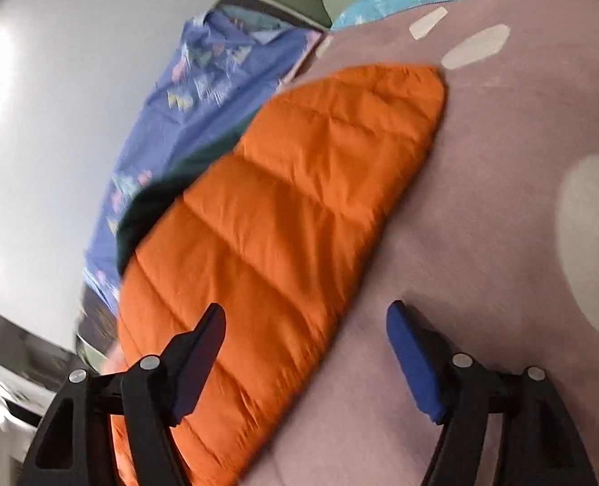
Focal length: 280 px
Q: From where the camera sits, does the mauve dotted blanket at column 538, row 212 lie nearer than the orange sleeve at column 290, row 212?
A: yes
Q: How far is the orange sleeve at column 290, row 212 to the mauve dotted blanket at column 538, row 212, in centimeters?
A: 14.4 cm
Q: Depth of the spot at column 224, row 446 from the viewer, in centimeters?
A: 15.0 cm
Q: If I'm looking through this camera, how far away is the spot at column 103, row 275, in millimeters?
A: 1093 mm
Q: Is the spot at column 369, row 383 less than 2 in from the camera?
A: no
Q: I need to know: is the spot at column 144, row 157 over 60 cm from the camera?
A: yes
